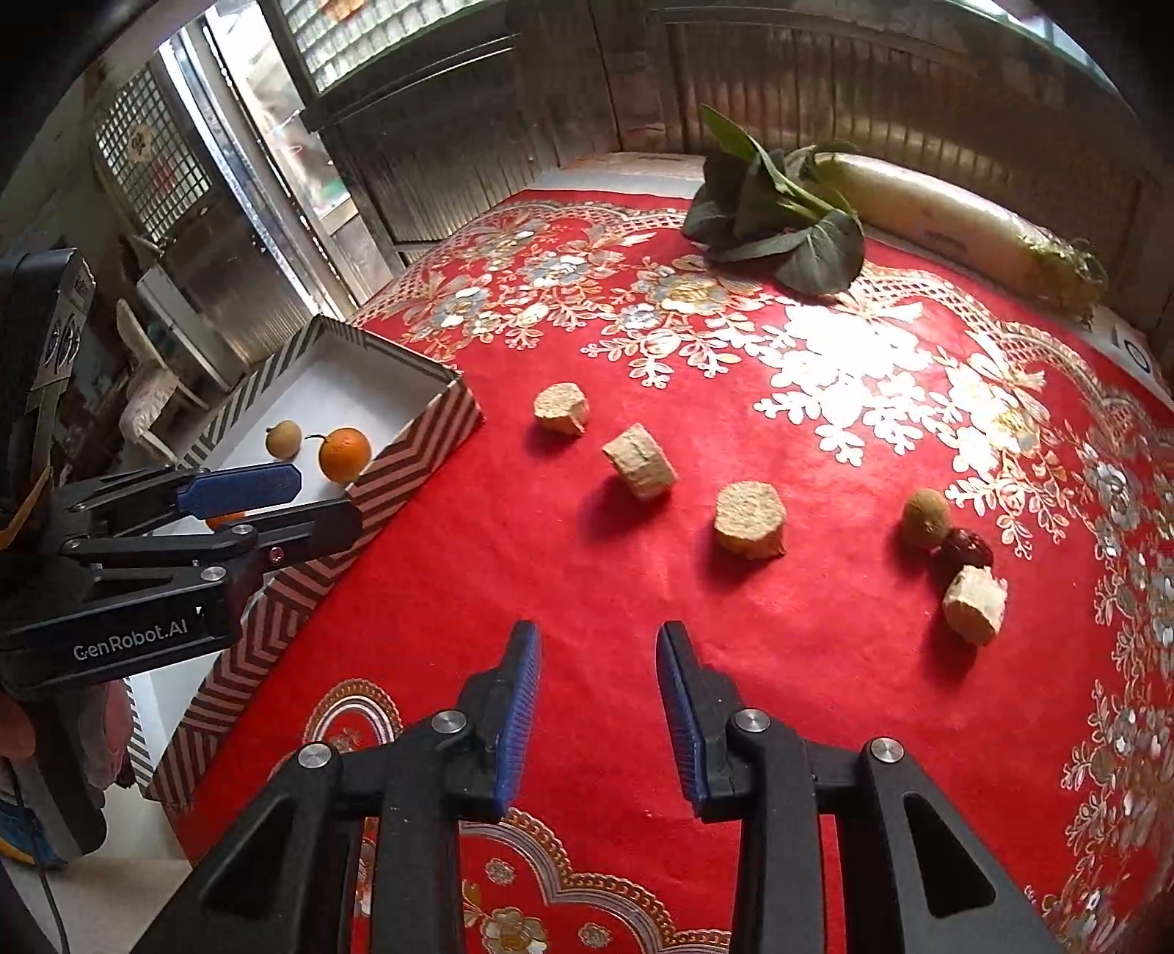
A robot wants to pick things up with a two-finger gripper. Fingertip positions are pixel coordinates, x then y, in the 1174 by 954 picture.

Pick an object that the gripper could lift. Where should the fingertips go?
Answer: [[603, 505], [677, 454]]

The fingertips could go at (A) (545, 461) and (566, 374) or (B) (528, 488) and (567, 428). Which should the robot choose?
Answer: A

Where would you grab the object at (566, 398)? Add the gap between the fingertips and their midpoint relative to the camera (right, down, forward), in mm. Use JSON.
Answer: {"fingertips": [[521, 431], [606, 398]], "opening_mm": 47, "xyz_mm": [-14, -55, 227]}

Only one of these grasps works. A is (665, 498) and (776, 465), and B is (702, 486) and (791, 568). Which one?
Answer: B

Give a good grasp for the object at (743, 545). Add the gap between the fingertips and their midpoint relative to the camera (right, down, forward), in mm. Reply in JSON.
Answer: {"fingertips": [[689, 512], [806, 539]], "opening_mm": 51, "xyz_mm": [65, 2, 178]}

